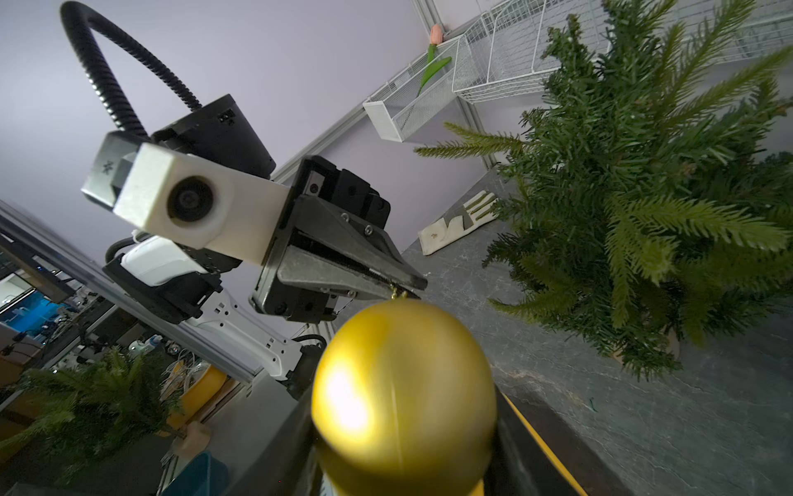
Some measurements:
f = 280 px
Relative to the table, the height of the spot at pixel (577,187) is 28.5cm.
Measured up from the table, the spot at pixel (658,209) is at 28.9cm.
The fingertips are 37.7cm off the table.
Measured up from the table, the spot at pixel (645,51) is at 36.4cm.
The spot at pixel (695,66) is 33.1cm above the table.
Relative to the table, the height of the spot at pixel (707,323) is 20.6cm.
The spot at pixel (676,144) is 30.3cm above the table.
